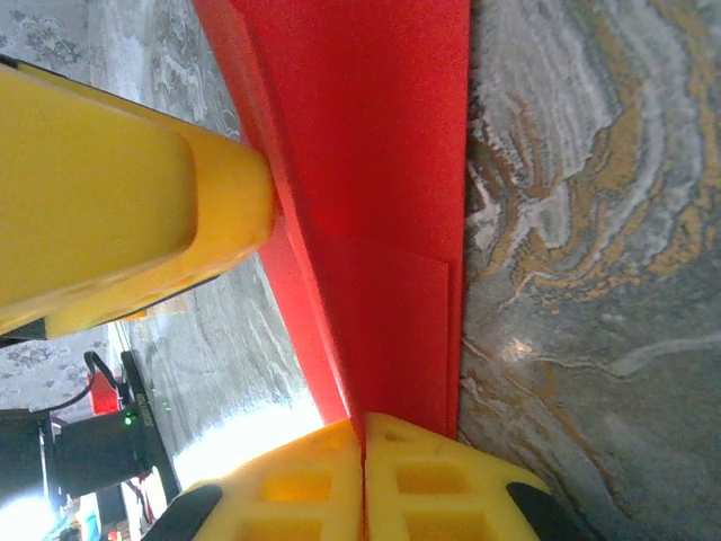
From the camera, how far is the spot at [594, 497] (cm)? Looks like 6.2 centimeters.
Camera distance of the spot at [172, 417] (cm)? Roughly 30.9 centimeters.
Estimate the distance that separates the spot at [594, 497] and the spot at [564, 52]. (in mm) Roughly 62 millimeters in a straight line.
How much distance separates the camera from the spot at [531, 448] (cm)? Depth: 7.0 centimeters.
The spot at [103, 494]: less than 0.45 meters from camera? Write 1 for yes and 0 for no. 0
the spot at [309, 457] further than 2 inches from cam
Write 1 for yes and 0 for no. 1
